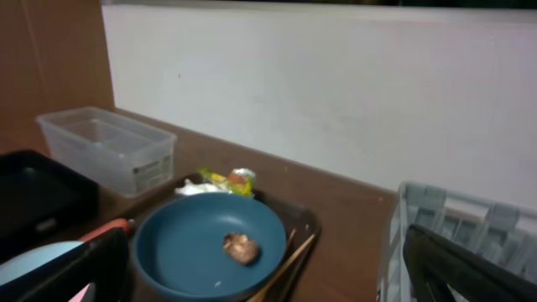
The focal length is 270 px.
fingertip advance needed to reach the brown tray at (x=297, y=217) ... 33cm.
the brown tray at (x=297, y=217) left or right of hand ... Right.
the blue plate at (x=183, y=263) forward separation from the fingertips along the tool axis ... 20cm.
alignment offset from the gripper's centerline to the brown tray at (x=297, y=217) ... 6cm to the right; 25cm down.
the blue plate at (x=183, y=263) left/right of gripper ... Left.
